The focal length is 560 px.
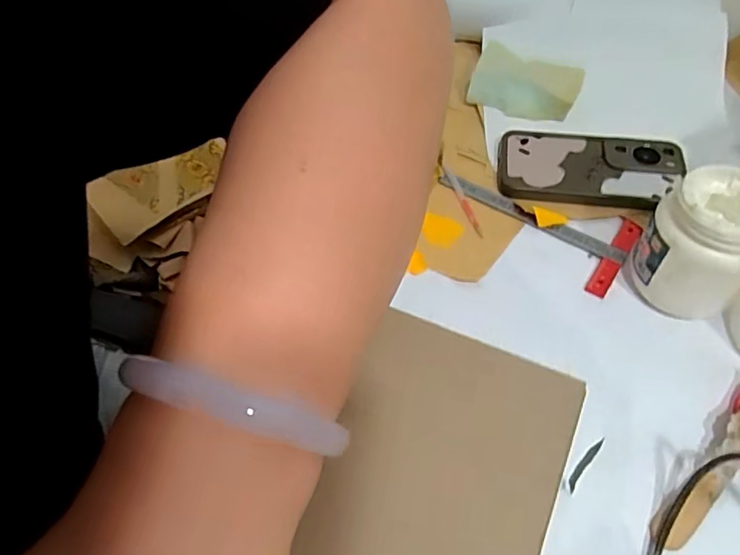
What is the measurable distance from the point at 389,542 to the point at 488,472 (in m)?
0.051

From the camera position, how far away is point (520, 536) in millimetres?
223

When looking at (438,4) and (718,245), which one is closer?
(438,4)

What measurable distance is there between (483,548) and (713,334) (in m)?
0.279

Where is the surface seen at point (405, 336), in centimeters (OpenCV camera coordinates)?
(1.8, 2.9, 27.8)

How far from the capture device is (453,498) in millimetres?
233

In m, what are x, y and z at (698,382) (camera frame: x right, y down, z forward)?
(0.226, 0.072, 0.376)

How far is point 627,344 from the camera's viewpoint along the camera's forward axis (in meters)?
0.399

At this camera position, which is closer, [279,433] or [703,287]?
[279,433]

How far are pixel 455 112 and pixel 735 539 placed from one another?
0.428 metres

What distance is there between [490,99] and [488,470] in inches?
16.03

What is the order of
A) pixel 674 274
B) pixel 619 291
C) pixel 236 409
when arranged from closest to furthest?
pixel 236 409
pixel 674 274
pixel 619 291

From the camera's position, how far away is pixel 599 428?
0.363 metres

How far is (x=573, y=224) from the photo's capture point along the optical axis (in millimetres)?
466

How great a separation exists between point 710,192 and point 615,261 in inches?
3.40

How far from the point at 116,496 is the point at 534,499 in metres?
0.159

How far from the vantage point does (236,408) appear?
174 mm

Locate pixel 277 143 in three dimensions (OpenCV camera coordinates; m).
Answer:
(-0.038, -0.056, 0.234)

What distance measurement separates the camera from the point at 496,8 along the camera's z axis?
568 millimetres

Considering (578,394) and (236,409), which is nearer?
(236,409)

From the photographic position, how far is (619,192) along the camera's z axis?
47.5 centimetres

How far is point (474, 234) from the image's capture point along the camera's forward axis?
1.531ft

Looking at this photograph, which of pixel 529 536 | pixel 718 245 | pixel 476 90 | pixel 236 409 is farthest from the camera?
pixel 476 90
